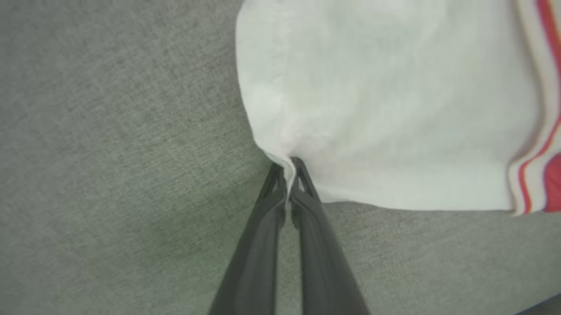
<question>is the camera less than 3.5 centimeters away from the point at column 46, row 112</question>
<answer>No</answer>
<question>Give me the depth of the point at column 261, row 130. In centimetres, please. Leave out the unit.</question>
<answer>9</answer>
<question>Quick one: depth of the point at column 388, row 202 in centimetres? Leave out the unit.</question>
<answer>10</answer>
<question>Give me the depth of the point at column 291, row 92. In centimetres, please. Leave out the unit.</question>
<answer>9</answer>
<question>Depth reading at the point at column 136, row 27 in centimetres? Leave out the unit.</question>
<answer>7</answer>
